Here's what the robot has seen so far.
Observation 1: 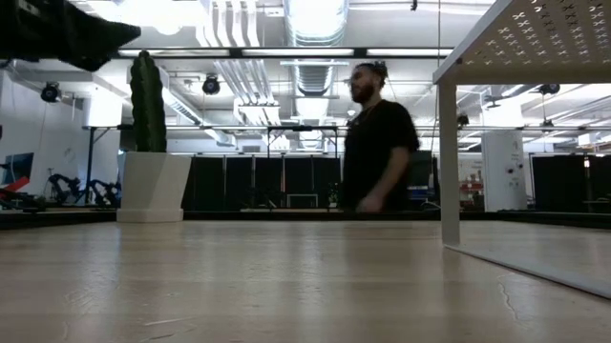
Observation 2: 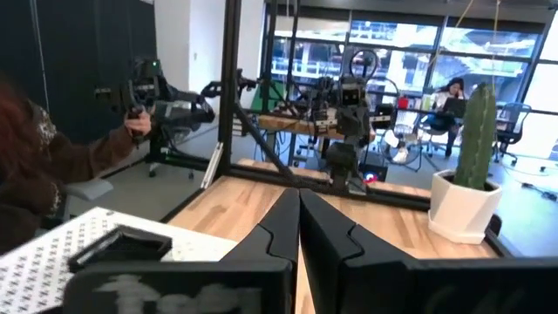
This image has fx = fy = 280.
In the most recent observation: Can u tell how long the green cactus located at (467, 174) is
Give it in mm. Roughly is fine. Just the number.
237

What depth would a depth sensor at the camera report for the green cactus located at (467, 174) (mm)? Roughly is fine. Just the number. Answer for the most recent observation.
657

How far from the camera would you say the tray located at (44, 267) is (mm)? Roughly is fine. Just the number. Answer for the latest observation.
261

